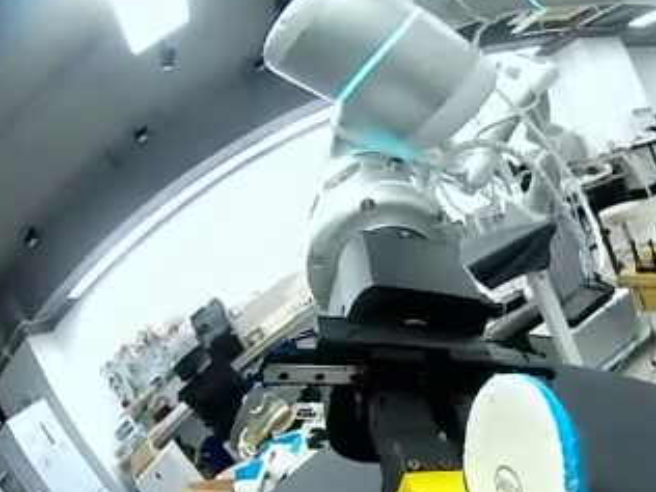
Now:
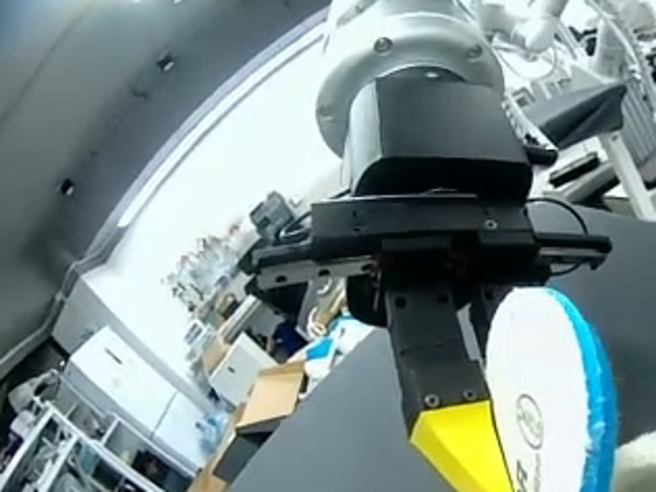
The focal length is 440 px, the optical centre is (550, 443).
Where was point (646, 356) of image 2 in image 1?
hidden
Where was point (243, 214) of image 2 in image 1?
[184, 316]
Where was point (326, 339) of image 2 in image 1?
[256, 461]
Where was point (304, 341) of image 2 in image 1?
[232, 460]
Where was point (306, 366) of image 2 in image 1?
[234, 485]
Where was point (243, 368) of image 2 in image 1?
[171, 477]
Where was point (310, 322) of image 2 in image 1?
[241, 441]
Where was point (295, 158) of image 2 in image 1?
[244, 266]
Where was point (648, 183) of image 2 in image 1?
[571, 321]
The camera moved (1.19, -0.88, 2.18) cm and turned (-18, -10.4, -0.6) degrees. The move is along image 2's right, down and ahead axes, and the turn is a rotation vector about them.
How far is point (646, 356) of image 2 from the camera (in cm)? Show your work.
In image 1: hidden, so can't triangulate
Depth ≈ 25.1 cm
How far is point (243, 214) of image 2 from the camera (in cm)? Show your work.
In image 1: (184, 316)
Lens distortion: too large to triangulate
Depth ≈ 309.9 cm
